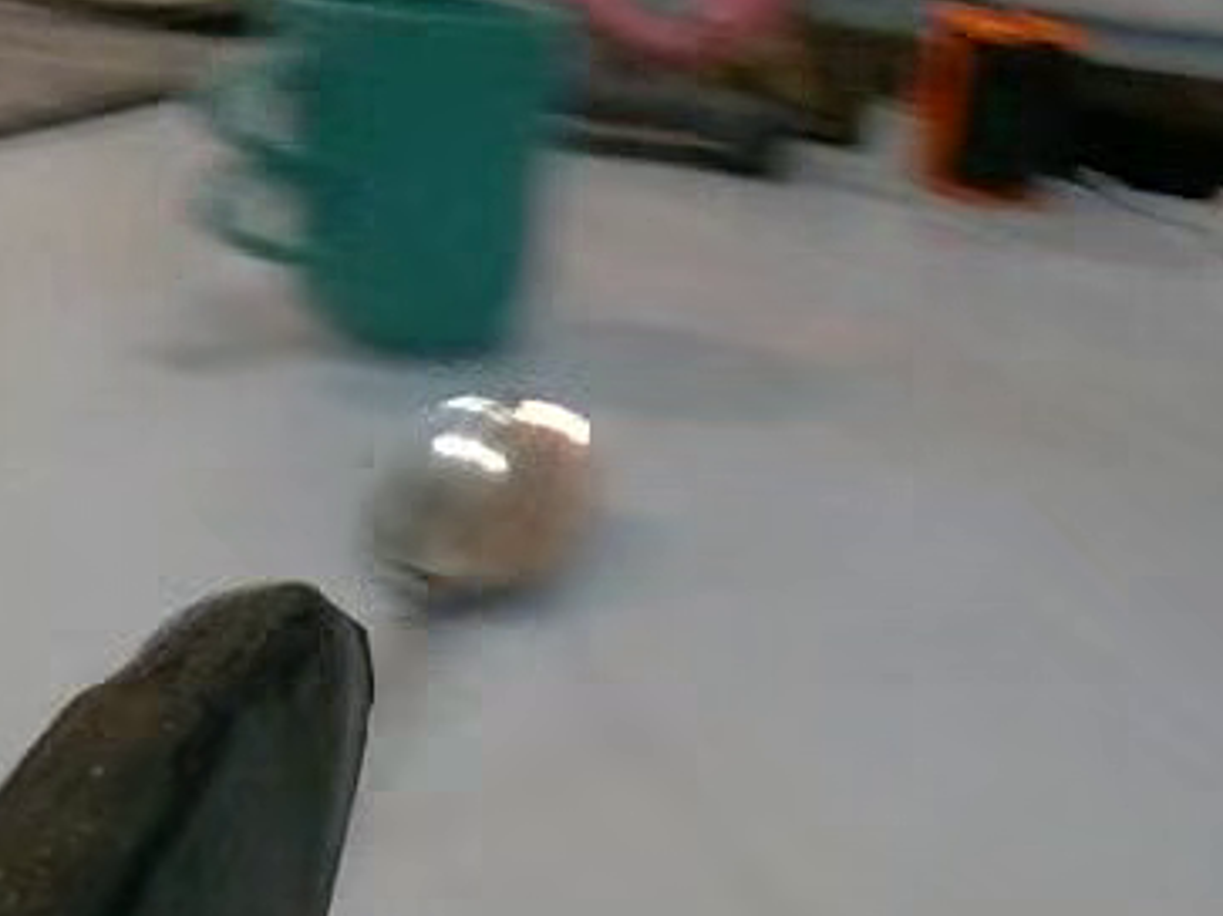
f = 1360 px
Operator: How wide must the gripper open to fit around the spoon seen at [476, 486]? Roughly is fine.
Robot: 5 centimeters
Operator: distance from camera to the spoon seen at [476, 486]? Roughly is fine.
Robot: 27 centimeters
